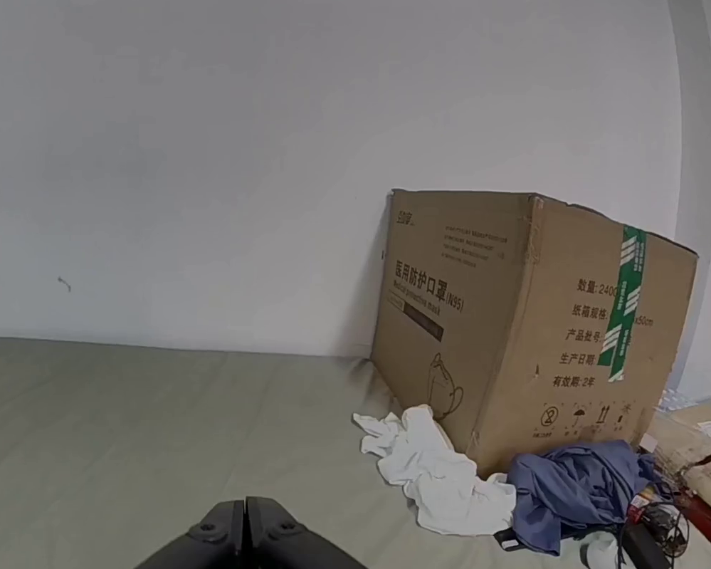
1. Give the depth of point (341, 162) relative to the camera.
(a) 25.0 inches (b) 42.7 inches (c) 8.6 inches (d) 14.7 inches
(b) 42.7 inches
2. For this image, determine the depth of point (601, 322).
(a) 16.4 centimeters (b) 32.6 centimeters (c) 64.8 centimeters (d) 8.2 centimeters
(c) 64.8 centimeters
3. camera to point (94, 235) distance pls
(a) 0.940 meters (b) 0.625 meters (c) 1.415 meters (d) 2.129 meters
(a) 0.940 meters
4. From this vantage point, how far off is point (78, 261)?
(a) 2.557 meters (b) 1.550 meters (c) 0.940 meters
(c) 0.940 meters
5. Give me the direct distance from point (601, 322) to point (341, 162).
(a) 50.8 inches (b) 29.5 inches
(b) 29.5 inches
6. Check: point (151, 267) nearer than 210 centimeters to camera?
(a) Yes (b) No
(a) Yes
